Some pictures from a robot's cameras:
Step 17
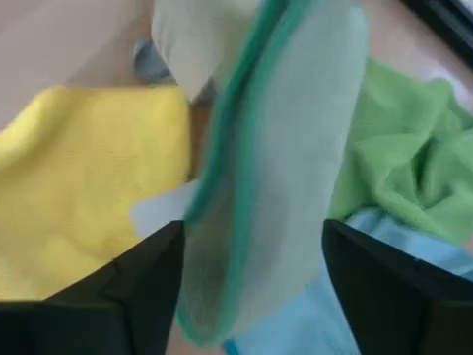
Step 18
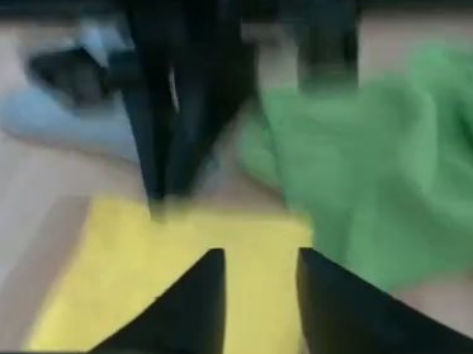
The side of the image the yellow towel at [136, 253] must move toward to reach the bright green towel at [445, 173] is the right.
